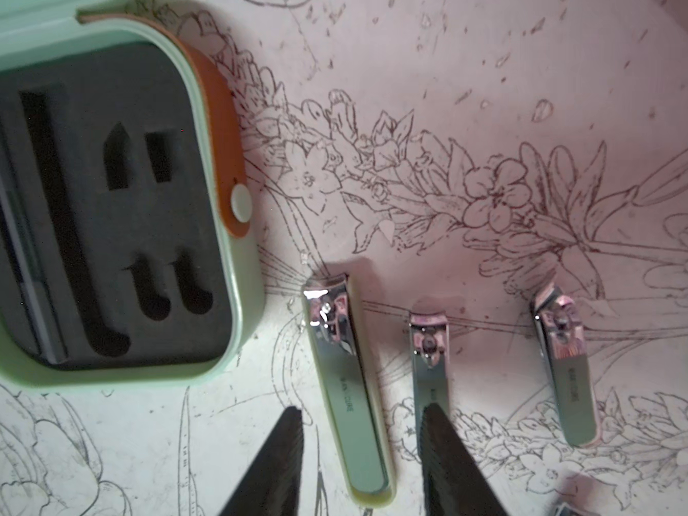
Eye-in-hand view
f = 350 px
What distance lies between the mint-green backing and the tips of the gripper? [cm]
roughly 2.3 centimeters
